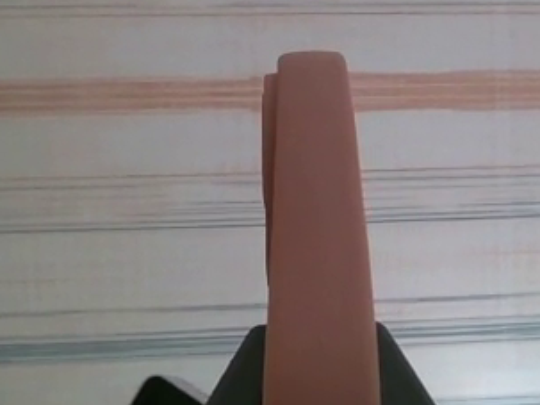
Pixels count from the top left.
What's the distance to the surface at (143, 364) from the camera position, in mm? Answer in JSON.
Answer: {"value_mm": 657}
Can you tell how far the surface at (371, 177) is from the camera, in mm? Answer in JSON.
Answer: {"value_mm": 643}
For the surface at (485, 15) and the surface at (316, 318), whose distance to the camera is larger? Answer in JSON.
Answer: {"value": "surface at (485, 15)"}
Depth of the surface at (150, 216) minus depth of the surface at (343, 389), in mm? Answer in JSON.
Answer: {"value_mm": 568}
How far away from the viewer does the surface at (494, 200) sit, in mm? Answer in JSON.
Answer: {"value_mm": 649}
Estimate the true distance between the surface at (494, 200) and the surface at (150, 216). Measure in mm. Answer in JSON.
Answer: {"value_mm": 319}
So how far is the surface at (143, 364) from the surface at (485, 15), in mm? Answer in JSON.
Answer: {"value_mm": 450}
